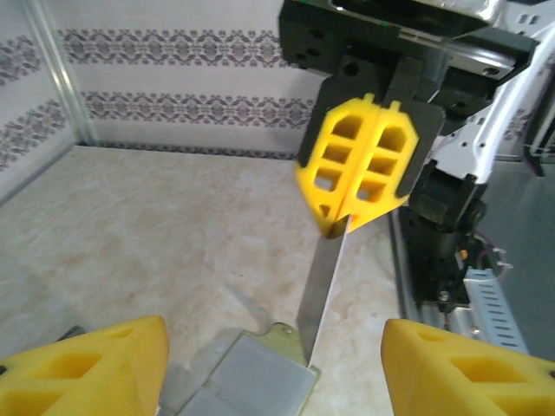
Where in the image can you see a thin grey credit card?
(321, 295)

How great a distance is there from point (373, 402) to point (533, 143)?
2.061ft

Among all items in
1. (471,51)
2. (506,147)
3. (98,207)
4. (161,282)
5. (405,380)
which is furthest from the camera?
(506,147)

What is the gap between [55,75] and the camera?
30.05 inches

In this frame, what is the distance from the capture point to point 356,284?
18.69 inches

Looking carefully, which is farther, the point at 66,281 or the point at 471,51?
the point at 66,281

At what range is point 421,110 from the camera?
13.5cm

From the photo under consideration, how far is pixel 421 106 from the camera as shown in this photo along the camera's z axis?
0.442ft

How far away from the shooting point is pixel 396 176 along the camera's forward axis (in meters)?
0.14

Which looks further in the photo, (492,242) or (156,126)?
(156,126)

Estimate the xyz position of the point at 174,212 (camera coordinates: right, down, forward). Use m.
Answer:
(-0.173, 0.003, 0.609)

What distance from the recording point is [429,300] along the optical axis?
0.44m

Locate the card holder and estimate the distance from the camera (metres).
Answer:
(251, 381), 0.364 metres

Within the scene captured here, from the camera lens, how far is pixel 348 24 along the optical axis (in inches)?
5.31

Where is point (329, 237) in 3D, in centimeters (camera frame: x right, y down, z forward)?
(2.7, 1.2, 15.9)

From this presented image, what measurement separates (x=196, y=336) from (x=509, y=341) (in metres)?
0.38

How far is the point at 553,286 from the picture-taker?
18.24 inches

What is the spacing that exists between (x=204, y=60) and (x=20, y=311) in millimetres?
555

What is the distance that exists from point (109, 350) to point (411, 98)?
0.13 meters
